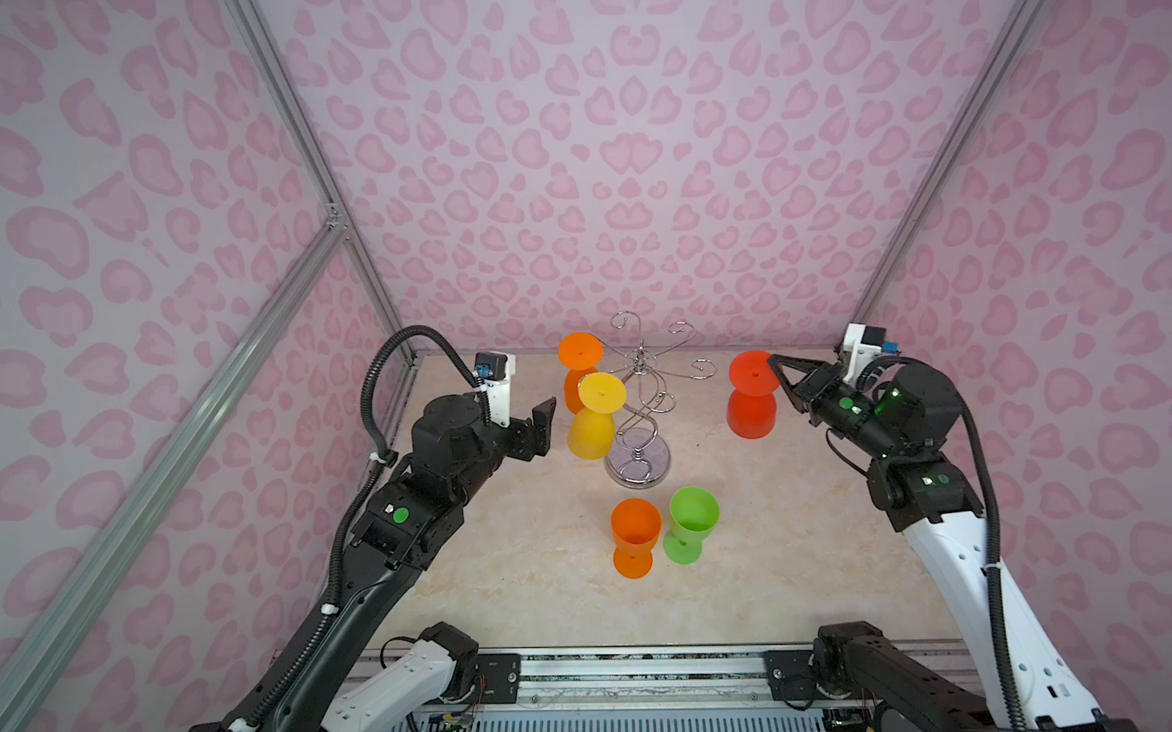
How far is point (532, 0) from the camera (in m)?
0.72
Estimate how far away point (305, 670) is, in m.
0.39
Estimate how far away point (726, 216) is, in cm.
98.2
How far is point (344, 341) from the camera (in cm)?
99.4
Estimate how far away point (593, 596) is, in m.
0.84
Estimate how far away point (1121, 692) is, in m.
0.61
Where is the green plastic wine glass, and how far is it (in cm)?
(695, 512), 82.4 cm
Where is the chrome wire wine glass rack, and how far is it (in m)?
(638, 455), 0.995 m
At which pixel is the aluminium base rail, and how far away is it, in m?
(561, 691), 0.739 m
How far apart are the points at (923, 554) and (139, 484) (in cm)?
89.4
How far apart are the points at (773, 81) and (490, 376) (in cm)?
72.3
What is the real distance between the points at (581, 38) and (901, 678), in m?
1.02
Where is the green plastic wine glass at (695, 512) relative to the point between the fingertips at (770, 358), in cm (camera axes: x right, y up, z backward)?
-7.7, -26.7, -15.9
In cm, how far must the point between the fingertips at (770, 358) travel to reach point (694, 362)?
12.2
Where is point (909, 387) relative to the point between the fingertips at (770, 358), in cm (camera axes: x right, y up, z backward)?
8.3, -4.3, 17.8
